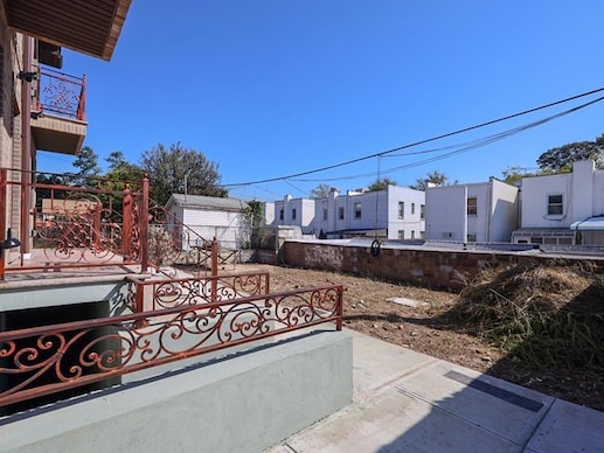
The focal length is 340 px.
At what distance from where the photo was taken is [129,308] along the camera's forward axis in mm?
4114

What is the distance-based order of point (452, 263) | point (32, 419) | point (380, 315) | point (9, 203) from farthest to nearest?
point (452, 263) > point (380, 315) > point (9, 203) > point (32, 419)

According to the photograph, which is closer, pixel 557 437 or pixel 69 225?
pixel 557 437

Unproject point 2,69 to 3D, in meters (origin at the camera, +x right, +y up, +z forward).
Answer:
(-3.23, 1.70, 3.83)

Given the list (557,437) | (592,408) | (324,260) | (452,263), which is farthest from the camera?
(324,260)

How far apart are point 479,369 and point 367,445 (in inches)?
82.0

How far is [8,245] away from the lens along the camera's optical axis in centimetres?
254

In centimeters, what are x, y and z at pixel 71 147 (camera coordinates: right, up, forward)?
(-572, 195, 869)

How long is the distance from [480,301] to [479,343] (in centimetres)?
125

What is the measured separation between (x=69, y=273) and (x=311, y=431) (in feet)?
10.4

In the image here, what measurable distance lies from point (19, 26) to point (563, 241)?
69.9 feet

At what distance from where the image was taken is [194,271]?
8.57 meters

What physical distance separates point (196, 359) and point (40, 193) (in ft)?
62.7

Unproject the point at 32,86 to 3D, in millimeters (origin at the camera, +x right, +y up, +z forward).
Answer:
(-4941, 2551, 6462)

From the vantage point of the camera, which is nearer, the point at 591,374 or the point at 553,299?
the point at 591,374

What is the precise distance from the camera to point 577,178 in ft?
54.0

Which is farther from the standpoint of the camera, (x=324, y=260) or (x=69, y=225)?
(x=324, y=260)

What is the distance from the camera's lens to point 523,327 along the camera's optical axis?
4522 millimetres

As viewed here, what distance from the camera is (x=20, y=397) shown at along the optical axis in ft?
5.29

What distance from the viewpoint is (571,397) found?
121 inches

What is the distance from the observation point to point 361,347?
4405mm

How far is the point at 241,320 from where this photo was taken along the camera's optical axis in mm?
3812

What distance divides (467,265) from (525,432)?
5736mm
